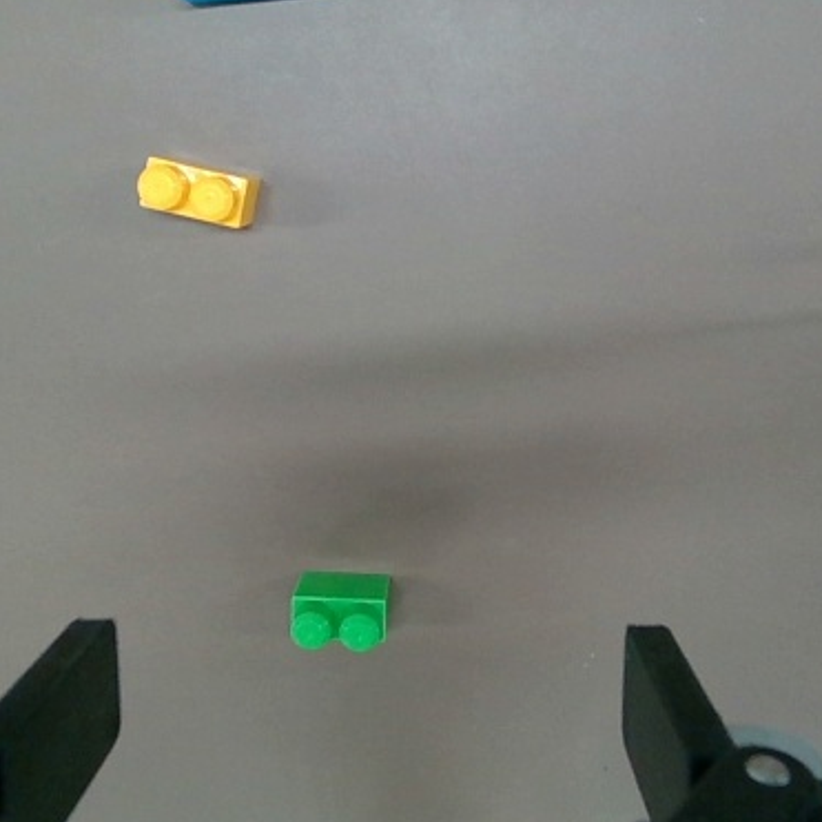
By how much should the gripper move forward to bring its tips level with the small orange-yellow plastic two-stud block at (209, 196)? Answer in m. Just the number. 0.358
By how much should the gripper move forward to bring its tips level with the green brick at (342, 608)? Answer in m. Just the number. 0.386
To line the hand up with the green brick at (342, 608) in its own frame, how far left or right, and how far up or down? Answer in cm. left by 4.8, down by 16.3
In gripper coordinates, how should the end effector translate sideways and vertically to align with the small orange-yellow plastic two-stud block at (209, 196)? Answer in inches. left by 4.8, up by 4.1
